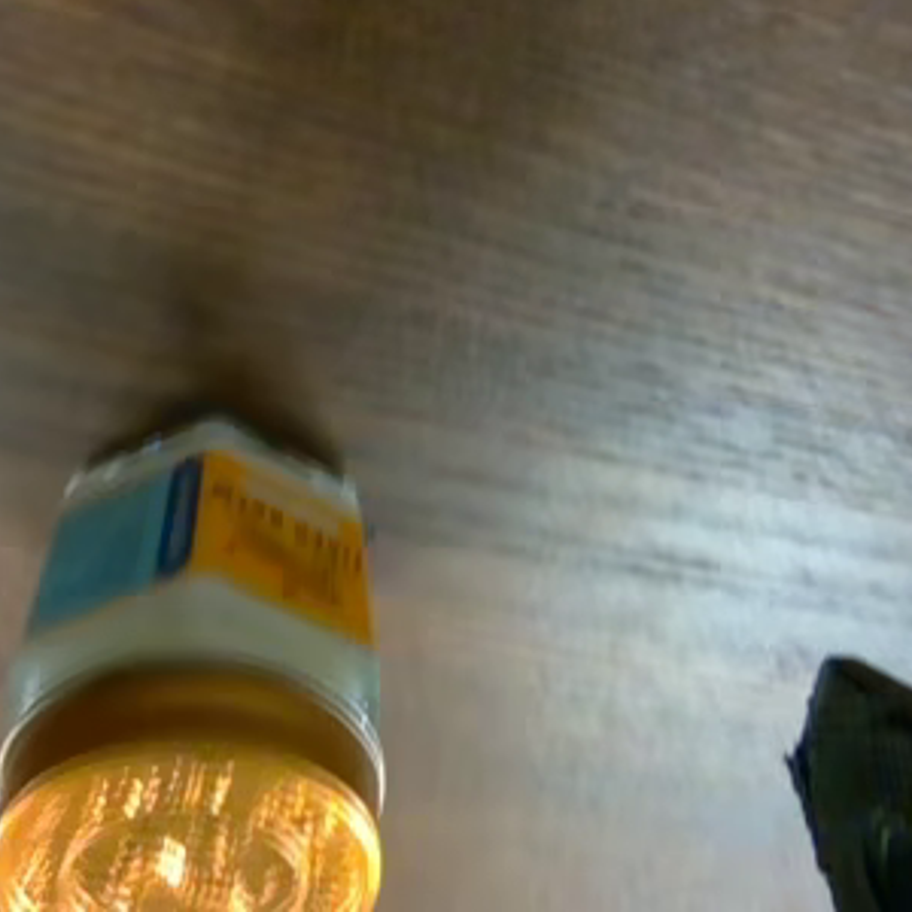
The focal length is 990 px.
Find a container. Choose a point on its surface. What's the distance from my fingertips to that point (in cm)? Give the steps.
Where the fingertips would meet: pixel (323, 717), depth ≈ 9.5 cm
Container: pixel (193, 761), depth ≈ 9.0 cm
Ahead = object depth − fingertip depth = 9.0 − 9.5 = -0.5 cm
Right of the fingertips ≈ -1.2 cm
Down from the fingertips ≈ 0.2 cm
Total distance = √(ahead² + right² + down²) = √((-0.5)² + (-1.2)² + 0.2²) = 1.3 cm
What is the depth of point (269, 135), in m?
0.110
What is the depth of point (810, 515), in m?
0.142
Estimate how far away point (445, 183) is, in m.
0.114
